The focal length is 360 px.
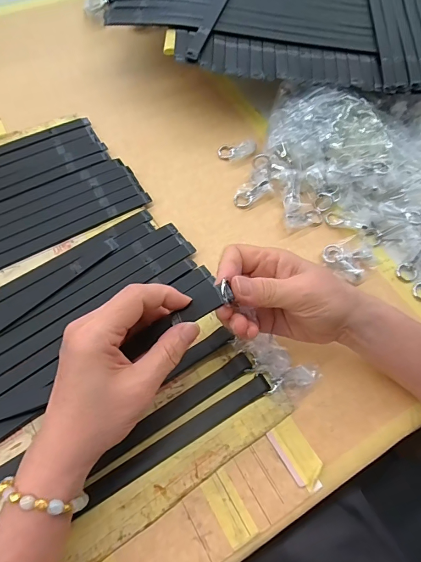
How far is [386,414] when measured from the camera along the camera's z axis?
0.324 meters

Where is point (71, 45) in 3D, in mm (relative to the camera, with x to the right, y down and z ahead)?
(-215, -363, 549)

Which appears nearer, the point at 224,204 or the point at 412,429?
the point at 412,429

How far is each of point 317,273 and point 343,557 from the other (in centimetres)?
34.1

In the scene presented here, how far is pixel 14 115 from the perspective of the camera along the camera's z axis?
0.476m

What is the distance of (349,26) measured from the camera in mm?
491

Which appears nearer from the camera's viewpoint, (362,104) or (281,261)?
(281,261)

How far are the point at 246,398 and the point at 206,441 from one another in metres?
0.050

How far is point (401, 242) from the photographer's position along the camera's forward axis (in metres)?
0.411

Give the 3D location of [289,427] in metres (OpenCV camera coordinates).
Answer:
(0.070, 0.131, 0.317)

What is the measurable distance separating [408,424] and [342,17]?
526mm

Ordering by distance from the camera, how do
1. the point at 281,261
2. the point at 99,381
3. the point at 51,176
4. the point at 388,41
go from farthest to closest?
the point at 388,41
the point at 51,176
the point at 281,261
the point at 99,381

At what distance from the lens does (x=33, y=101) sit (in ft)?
1.622

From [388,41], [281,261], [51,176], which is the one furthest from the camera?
[388,41]

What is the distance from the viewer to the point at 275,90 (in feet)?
1.617

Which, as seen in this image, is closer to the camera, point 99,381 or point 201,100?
point 99,381

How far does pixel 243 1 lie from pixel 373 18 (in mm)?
182

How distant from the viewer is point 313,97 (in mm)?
449

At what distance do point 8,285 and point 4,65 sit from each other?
1.228 ft

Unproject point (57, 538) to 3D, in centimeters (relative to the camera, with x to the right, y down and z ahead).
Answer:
(-9.7, 16.3, 22.6)

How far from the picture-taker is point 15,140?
44.4 cm

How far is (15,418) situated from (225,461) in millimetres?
181

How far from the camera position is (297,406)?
325 mm
